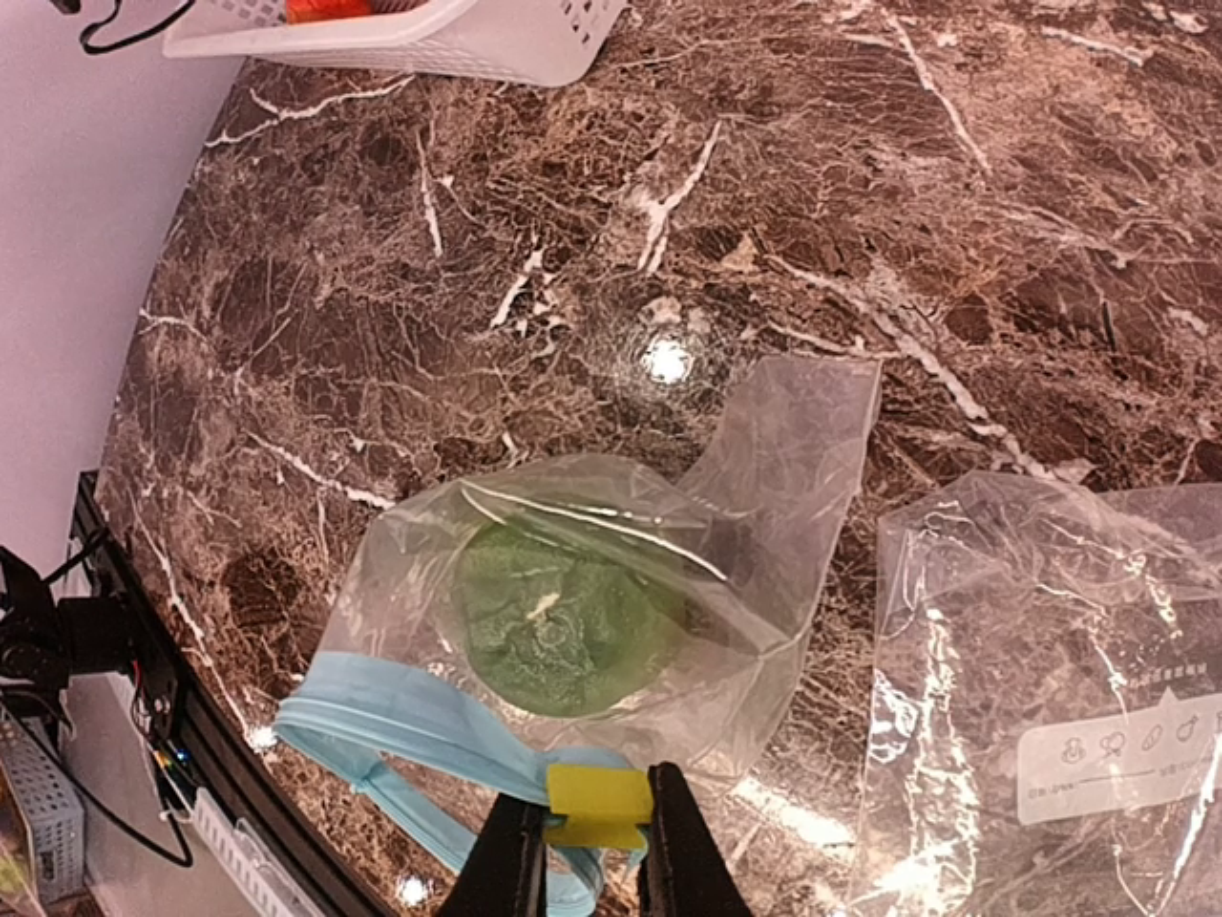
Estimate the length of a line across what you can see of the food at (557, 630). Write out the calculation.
Real span ≈ 4.8 cm
Edge pixels: (531, 712), (585, 549)
Span in pixels = √((585 − 531)² + (712 − 549)²) = 172 px
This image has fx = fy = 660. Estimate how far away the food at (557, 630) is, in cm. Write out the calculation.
Depth = focal length × real span / span in pixels = 660 × 4.8 / 172 = 18.4 cm
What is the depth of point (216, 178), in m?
0.439
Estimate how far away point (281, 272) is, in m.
0.366
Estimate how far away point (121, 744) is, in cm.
45.7
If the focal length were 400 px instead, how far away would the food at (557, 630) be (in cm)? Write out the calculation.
Depth = focal length × real span / span in pixels = 400 × 4.8 / 172 = 11.2 cm
